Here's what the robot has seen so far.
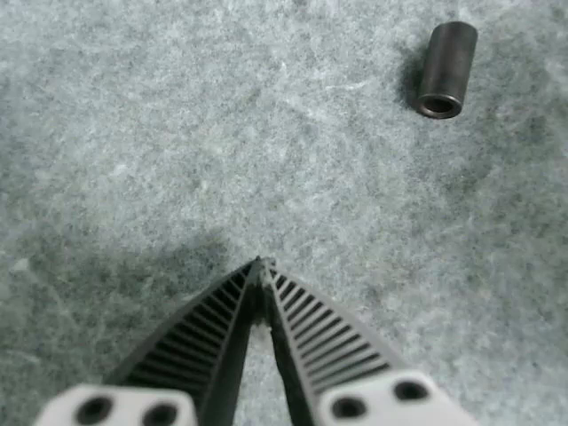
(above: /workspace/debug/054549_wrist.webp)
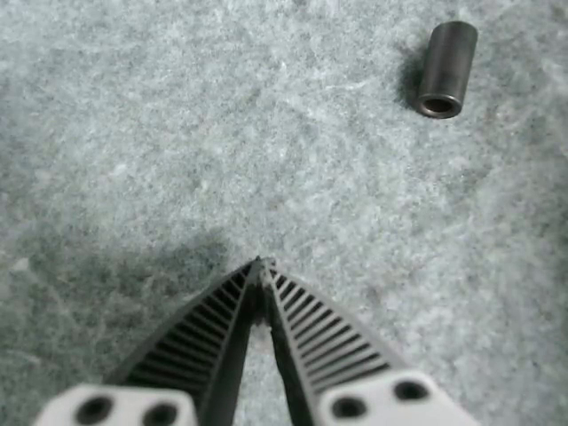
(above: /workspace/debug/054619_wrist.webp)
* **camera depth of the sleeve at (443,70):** 6.0 inches.
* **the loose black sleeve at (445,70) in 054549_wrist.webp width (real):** 0.7 inches.
